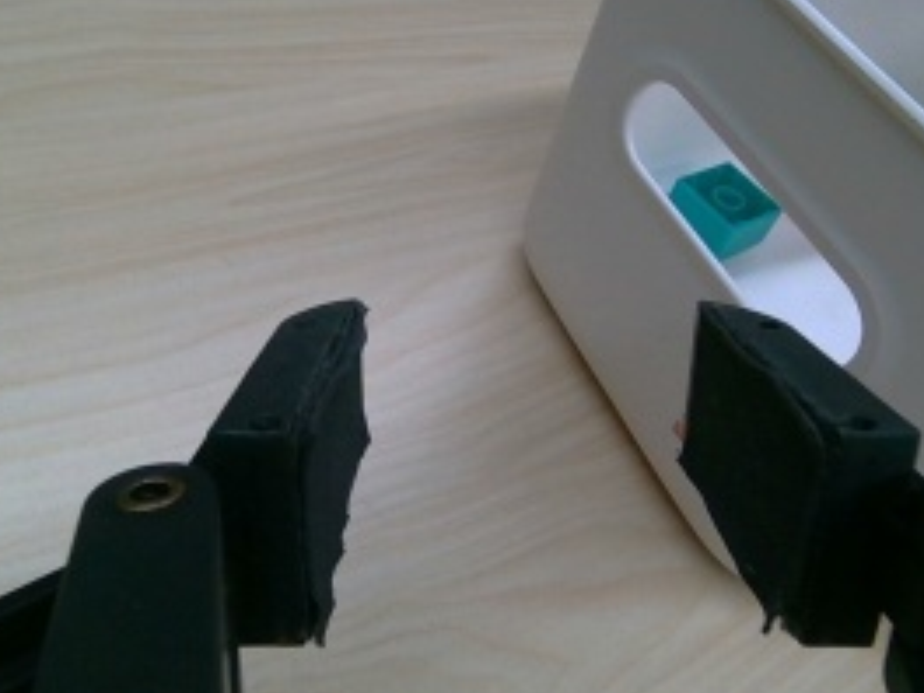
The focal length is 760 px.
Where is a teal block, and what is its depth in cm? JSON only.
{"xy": [729, 211], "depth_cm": 29.8}
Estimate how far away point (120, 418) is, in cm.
22.7
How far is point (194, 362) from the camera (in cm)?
24.3
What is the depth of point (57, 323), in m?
0.240
